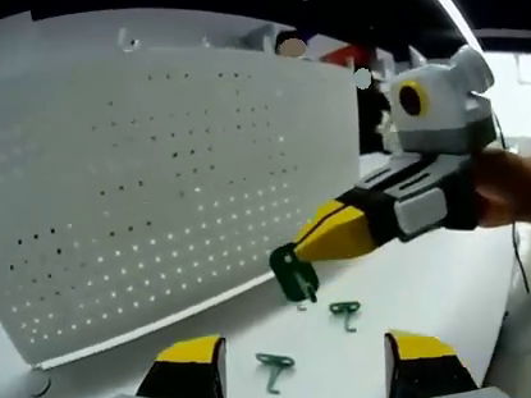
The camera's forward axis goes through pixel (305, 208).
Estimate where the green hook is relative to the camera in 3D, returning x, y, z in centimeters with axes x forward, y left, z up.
(17.1, 0.4, -4.1)
